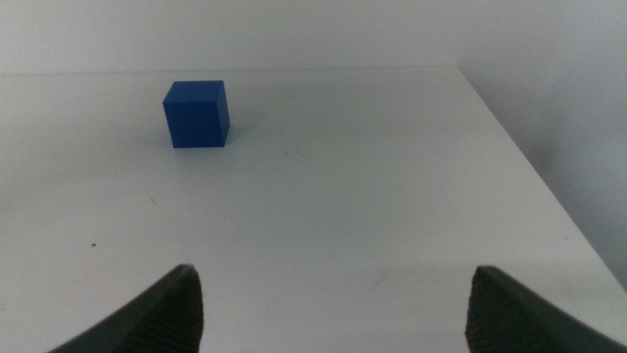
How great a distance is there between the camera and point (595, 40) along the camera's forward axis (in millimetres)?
536

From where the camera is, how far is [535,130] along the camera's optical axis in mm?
677

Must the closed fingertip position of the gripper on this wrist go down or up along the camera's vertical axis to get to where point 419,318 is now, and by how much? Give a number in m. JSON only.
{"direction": "down", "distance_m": 0.060}

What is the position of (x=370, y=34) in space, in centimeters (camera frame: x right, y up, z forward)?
(7.8, 19.2, 60.8)

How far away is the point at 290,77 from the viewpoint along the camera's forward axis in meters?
0.610

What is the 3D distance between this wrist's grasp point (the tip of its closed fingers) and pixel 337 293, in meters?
0.191

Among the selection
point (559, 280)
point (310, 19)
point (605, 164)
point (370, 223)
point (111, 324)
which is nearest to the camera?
point (111, 324)

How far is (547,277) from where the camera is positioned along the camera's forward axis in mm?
309

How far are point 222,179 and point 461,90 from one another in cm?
33.3

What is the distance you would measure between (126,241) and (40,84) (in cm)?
36.1

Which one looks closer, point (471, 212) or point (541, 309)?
point (541, 309)

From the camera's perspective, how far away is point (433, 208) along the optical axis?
37.5 centimetres

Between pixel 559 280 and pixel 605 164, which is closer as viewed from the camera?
pixel 559 280

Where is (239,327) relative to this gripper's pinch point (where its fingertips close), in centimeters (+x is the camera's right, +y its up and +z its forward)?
(-5.4, -6.4, 16.3)

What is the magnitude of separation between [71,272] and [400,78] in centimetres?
45.3

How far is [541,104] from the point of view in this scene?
65.9cm

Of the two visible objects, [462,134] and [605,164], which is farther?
[605,164]

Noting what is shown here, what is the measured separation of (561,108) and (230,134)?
1.479ft

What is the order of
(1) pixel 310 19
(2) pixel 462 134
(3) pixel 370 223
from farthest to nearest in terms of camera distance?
1. (1) pixel 310 19
2. (2) pixel 462 134
3. (3) pixel 370 223

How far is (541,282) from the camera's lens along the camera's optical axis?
0.306m

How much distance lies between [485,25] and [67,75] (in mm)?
574

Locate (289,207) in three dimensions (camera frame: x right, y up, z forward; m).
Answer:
(-0.021, -0.027, 0.380)

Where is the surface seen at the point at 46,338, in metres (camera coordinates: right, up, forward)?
(-0.167, -0.102, 0.278)

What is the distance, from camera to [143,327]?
0.082 meters

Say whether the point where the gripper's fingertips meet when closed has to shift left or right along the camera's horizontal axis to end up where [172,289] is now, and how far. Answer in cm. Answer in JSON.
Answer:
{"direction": "left", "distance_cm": 3.7}

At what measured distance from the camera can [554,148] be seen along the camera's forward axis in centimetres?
62.7

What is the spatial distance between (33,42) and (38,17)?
38 mm
